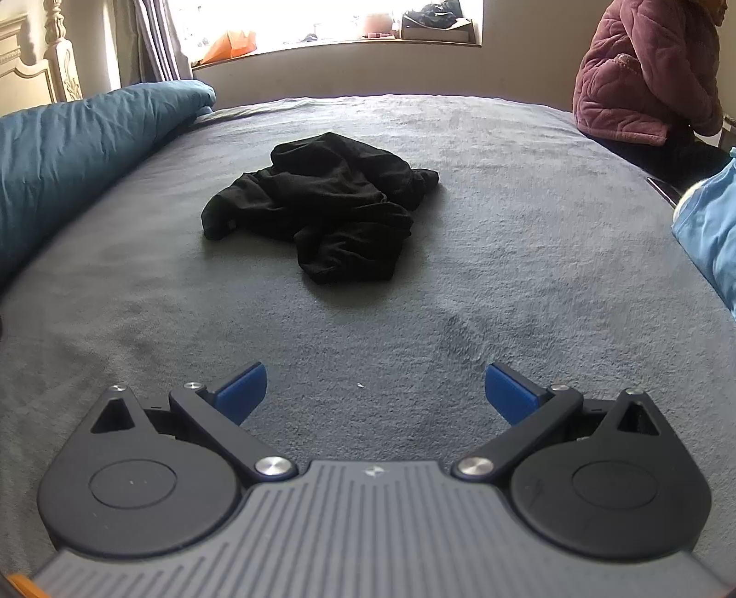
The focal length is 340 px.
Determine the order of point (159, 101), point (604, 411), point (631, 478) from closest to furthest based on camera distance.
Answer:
point (631, 478), point (604, 411), point (159, 101)

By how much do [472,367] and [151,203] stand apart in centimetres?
49.6

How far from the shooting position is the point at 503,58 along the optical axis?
3.903ft

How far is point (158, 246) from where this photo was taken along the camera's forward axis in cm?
34.0

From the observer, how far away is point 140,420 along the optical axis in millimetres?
67

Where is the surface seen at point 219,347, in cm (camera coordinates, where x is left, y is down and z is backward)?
(11.6, 3.3, -23.6)

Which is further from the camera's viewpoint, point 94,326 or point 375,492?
point 94,326

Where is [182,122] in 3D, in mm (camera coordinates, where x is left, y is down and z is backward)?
(498, -468, -692)

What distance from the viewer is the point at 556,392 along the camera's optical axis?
0.089 meters

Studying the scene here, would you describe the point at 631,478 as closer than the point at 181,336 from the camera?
Yes

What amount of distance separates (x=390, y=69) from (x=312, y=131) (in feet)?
3.302

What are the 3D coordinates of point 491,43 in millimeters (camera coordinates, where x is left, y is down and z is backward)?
(-523, -1180, -1151)

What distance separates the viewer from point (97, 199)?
0.481 metres

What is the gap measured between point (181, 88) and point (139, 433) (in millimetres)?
982

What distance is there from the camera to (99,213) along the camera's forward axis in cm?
43.2

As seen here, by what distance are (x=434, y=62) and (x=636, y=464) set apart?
5.348ft

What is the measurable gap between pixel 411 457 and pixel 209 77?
172.0 cm

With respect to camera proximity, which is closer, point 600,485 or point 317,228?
point 600,485

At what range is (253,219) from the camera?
31.9 centimetres

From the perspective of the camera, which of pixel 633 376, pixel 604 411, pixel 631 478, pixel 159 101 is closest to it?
pixel 631 478

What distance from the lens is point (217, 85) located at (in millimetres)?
1227

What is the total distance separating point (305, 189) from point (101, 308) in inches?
9.74

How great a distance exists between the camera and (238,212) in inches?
12.53
